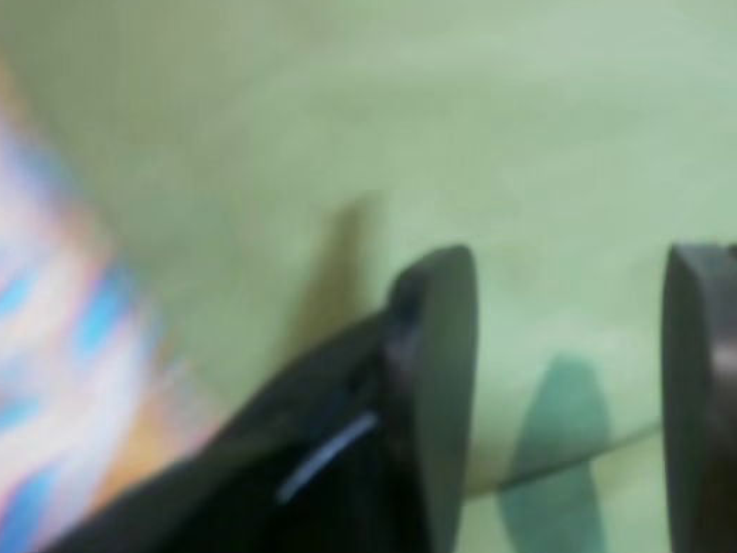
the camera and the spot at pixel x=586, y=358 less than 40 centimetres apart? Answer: Yes
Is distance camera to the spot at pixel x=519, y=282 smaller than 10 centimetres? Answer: No
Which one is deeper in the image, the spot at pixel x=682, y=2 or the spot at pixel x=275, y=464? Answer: The spot at pixel x=682, y=2
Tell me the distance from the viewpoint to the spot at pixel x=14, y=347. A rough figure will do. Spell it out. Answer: Eighteen centimetres
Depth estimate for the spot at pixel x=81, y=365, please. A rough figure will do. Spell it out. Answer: Nineteen centimetres
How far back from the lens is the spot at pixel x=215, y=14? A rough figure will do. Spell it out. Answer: Twenty centimetres
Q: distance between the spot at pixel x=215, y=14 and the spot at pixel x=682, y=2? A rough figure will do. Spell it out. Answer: Twelve centimetres
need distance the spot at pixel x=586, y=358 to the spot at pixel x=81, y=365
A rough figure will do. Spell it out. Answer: Eleven centimetres
